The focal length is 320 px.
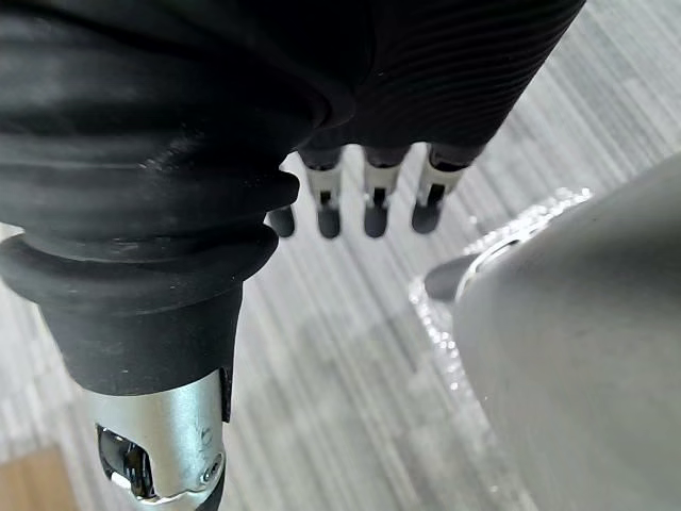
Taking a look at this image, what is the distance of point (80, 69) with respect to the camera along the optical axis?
0.038 metres

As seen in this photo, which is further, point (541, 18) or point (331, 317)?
point (331, 317)

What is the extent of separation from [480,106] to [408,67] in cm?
2.7

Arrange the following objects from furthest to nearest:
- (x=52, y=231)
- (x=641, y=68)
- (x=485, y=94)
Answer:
(x=641, y=68) > (x=485, y=94) > (x=52, y=231)

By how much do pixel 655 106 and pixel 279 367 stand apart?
0.803 meters

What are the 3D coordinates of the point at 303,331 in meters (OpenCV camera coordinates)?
(-0.053, 0.122, 0.612)

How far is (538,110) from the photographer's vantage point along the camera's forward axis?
568 mm

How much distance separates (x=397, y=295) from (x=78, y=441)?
0.838 metres

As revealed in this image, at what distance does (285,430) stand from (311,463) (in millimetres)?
76

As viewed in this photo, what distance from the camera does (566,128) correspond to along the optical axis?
21.72 inches

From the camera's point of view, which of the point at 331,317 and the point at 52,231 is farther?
the point at 331,317

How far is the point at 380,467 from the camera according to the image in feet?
1.861

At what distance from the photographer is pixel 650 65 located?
0.520 meters

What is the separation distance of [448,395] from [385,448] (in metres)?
0.148

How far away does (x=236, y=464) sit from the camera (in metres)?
0.639

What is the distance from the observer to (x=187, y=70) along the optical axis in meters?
0.040

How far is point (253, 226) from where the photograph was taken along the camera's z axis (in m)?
0.063

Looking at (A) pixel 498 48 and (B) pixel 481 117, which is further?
(B) pixel 481 117

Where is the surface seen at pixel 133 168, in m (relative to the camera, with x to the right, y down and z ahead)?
(-0.028, -0.014, 0.045)

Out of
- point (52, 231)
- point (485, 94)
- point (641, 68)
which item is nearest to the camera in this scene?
point (52, 231)

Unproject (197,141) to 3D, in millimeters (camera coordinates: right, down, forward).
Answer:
(-19, -18, 45)

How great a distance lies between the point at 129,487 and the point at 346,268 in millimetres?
518

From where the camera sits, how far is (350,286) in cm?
59.1
